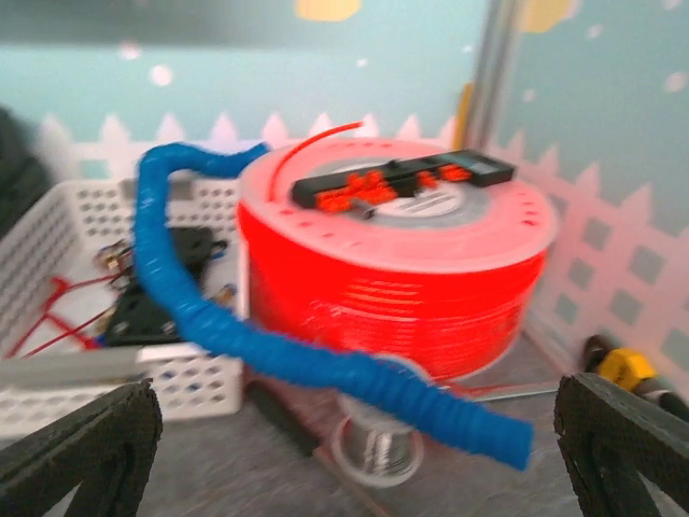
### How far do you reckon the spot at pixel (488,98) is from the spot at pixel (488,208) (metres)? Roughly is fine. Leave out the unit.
0.22

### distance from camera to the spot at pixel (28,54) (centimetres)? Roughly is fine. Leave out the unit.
40

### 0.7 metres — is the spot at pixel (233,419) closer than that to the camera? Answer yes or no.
Yes

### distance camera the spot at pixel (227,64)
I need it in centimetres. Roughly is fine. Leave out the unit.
46

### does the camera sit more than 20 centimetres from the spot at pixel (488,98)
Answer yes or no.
Yes

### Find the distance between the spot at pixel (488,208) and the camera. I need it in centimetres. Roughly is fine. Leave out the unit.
39

